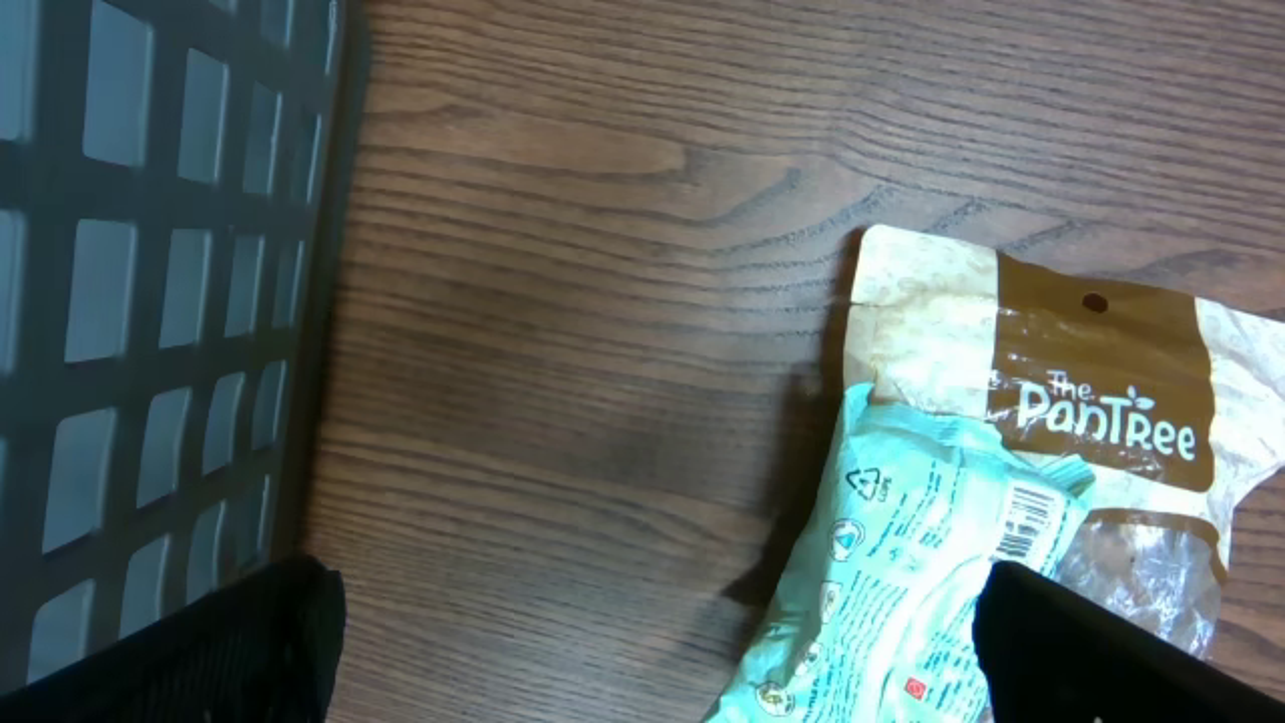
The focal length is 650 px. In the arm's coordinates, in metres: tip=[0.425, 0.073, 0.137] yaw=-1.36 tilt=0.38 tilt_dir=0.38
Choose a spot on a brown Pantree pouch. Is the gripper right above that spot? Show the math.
Brown Pantree pouch: at (1117, 372)
Going straight down, the gripper lands at: (668, 422)
Gap right in the image ≈ 0.136 m
Gap up in the image ≈ 0.023 m
Image right, in the arm's axes = (cos(yaw), sin(yaw)) = (cos(-1.36), sin(-1.36)) = (0.209, -0.978)
Image up, in the arm's axes = (-sin(yaw), cos(yaw)) = (0.978, 0.209)
Move = gap right * image right + gap up * image up = 0.136 * (0.209, -0.978) + 0.023 * (0.978, 0.209) = (0.051, -0.128) m
Target = tip + move = (0.425, 0.073) + (0.051, -0.128) = (0.476, -0.055) m
Distance to move = sqrt(0.051^2 + (-0.128)^2) = 0.138 m
Lined up (within 0.02 m)? 0.138 >= 0.02, so no
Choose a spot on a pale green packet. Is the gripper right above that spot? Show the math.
Pale green packet: at (934, 509)
Going straight down, the gripper lands at: (668, 422)
Gap right in the image ≈ 0.076 m
Gap up in the image ≈ -0.013 m
Image right, in the arm's axes = (cos(yaw), sin(yaw)) = (cos(-1.36), sin(-1.36)) = (0.209, -0.978)
Image up, in the arm's axes = (-sin(yaw), cos(yaw)) = (0.978, 0.209)
Move = gap right * image right + gap up * image up = 0.076 * (0.209, -0.978) + (-0.013) * (0.978, 0.209) = (0.003, -0.077) m
Target = tip + move = (0.425, 0.073) + (0.003, -0.077) = (0.428, -0.004) m
Distance to move = sqrt(0.003^2 + (-0.077)^2) = 0.077 m
Lined up (within 0.02 m)? 0.077 >= 0.02, so no
